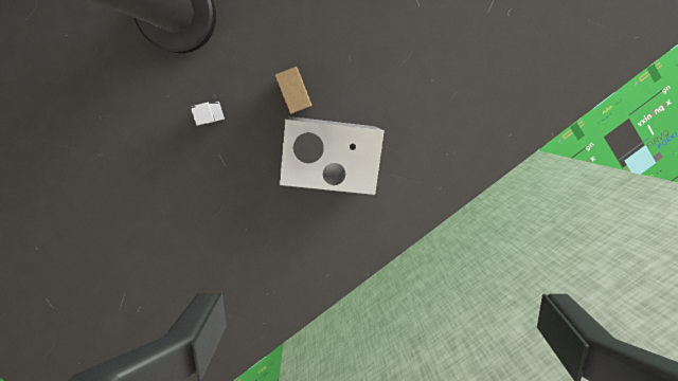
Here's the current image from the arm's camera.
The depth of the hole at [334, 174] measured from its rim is 2.0 in.
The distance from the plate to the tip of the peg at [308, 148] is 0.3 in.
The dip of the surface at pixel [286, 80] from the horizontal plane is 0°.
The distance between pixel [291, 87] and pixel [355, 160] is 4.2 in.
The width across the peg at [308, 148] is 1.3 in.
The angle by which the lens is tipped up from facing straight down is 14°.
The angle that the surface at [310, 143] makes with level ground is 0°.
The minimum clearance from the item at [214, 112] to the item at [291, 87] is 3.2 in.
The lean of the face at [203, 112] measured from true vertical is 89°.
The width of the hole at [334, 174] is 1.0 in.
